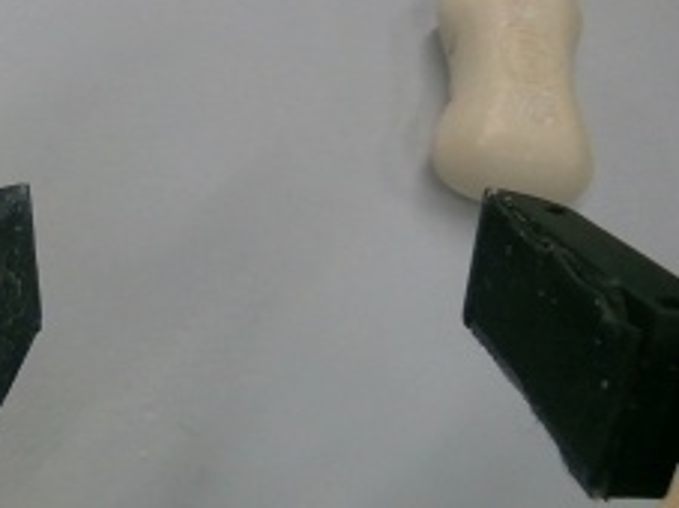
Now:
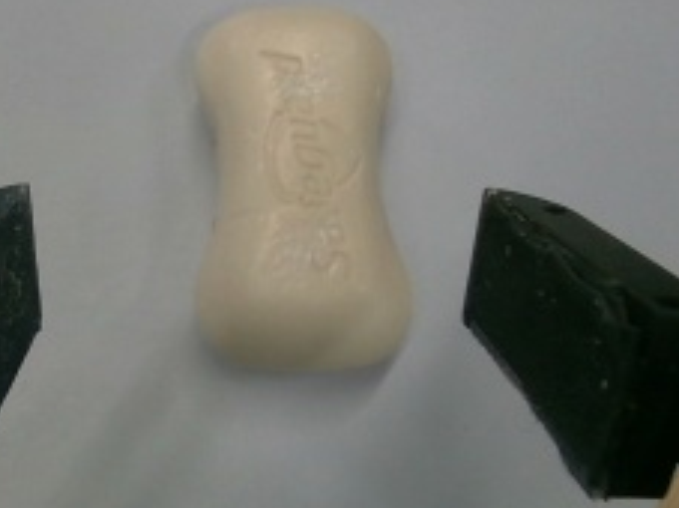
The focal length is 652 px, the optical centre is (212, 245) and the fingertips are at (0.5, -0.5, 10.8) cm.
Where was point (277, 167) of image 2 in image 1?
[509, 57]
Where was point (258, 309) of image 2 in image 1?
[491, 141]
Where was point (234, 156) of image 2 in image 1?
[477, 50]
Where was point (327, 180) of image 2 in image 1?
[543, 70]
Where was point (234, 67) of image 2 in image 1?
out of view
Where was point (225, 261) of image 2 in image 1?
[468, 112]
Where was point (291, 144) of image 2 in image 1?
[519, 45]
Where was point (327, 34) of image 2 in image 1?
out of view
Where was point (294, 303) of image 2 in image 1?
[518, 140]
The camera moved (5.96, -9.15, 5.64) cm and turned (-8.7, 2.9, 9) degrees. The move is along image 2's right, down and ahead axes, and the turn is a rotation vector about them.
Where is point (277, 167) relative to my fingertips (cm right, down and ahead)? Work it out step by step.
Match in image 1: (509, 57)
Lens distortion: small
Corrected for the turn = (509, 57) rotated by (8.7, -2.9, -9) degrees = (445, -95)
Disparity in y = -95 - 167 = -262 px
Pixels from centre = -95 - 245 = -340 px
Depth = (focal length * move down - pixels from centre * move ahead) / disparity = (652 * (-9.15) - (-340) * 5.64) / (-262) = (-5965.8 - (-1917.6)) / (-262) = -4048.2 / (-262) = 15.5 cm
Right of the camera = (x - centre x) * depth / focal length = (277 - 212) * 15.5 / 652 = 1.5 cm
Down from the camera = (y - centre y) * depth / focal length = (167 - 245) * 15.5 / 652 = -1.9 cm
Offset = (right, down, depth) - fingertips = (1.5, -1.9, 15.5) - (0.5, -0.5, 10.8) = (1.0, -1.4, 4.7) cm
Would closing now pinch that exact spot? no
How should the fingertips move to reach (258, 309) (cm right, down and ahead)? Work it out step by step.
Match in image 1: (491, 141)
Lens distortion: small
Corrected for the turn = (491, 141) rotated by (8.7, -2.9, -9) degrees = (436, -2)
Disparity in y = -2 - 309 = -311 px
Pixels from centre = -2 - 245 = -247 px
Depth = (focal length * move down - pixels from centre * move ahead) / disparity = (652 * (-9.15) - (-247) * 5.64) / (-311) = (-5965.8 - (-1393.08)) / (-311) = -4572.72 / (-311) = 14.7 cm
Right of the camera = (x - centre x) * depth / focal length = (258 - 212) * 14.7 / 652 = 1.0 cm
Down from the camera = (y - centre y) * depth / focal length = (309 - 245) * 14.7 / 652 = 1.4 cm
Offset = (right, down, depth) - fingertips = (1.0, 1.4, 14.7) - (0.5, -0.5, 10.8) = (0.5, 1.9, 3.9) cm
Would closing now pinch that exact spot? no
